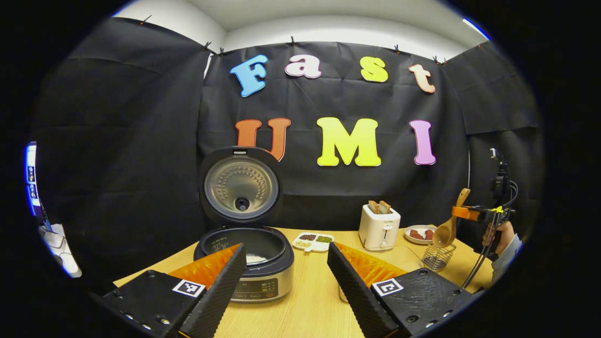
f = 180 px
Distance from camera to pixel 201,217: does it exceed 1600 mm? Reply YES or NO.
NO
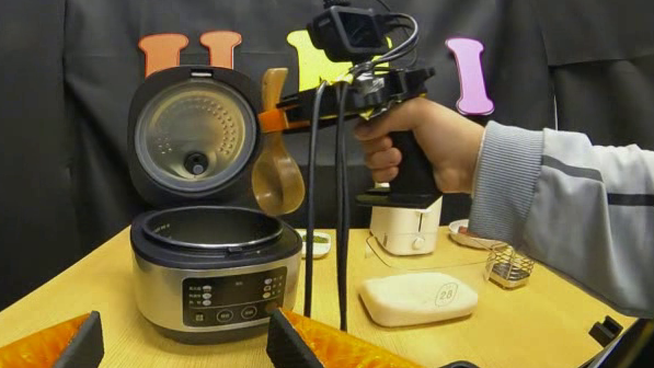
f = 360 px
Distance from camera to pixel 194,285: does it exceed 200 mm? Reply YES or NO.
YES
